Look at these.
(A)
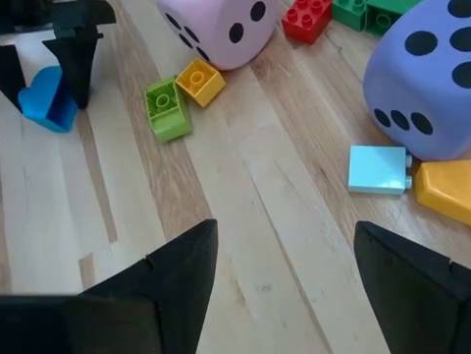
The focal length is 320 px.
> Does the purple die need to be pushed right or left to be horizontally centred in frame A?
left
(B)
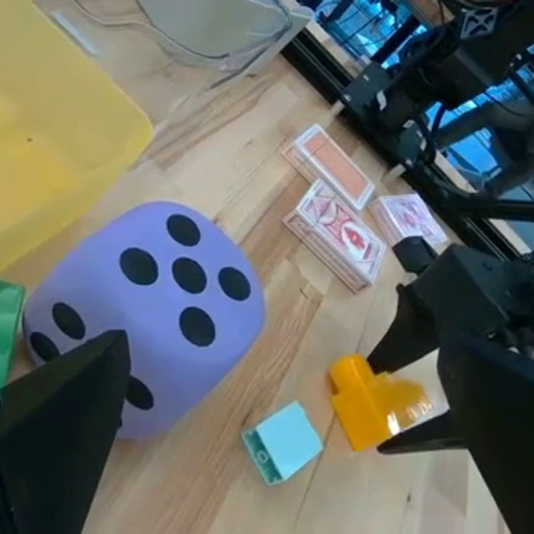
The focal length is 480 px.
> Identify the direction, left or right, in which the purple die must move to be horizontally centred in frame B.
right
